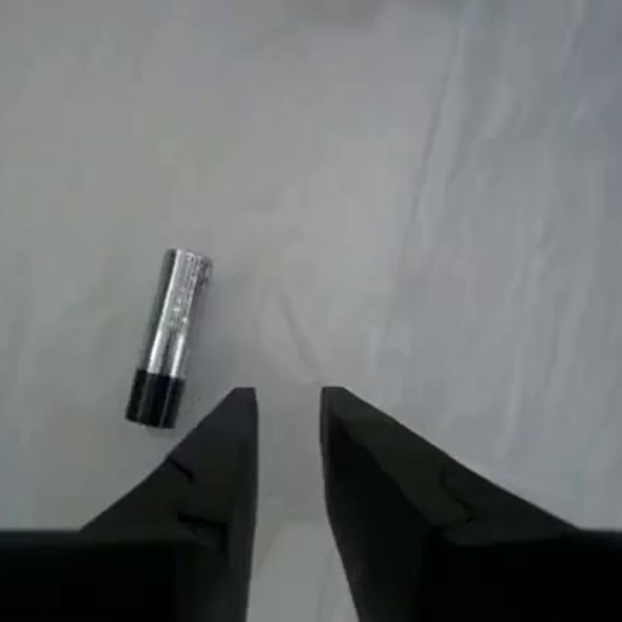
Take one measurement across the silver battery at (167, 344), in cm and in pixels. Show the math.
Physical span ≈ 4.7 cm
Edges: (148, 424), (191, 253)
Span in the image = √((191 − 148)² + (424 − 253)²) = 176 px
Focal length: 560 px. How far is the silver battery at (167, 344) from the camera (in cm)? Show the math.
Depth = focal length × physical span / span in the image = 560 × 4.7 / 176 = 15.0 cm
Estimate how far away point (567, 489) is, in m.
0.159
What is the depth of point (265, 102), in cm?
17.0
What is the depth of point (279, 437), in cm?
15.8
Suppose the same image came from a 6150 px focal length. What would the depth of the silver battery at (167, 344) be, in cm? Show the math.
Depth = focal length × physical span / span in the image = 6150 × 4.7 / 176 = 164.2 cm
